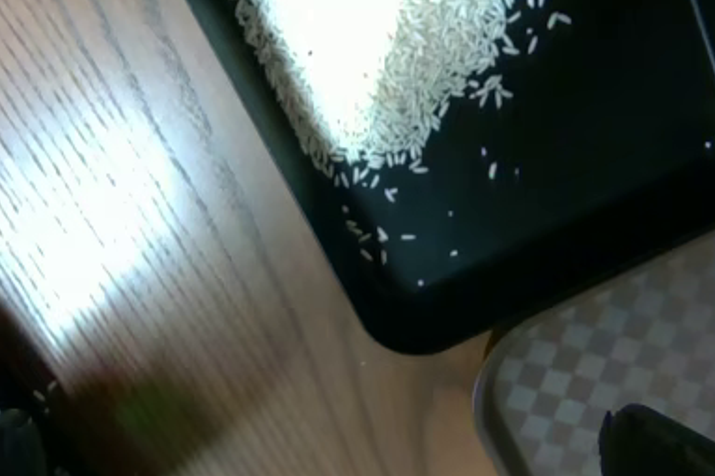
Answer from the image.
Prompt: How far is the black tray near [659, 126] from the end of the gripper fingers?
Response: 0.226 meters

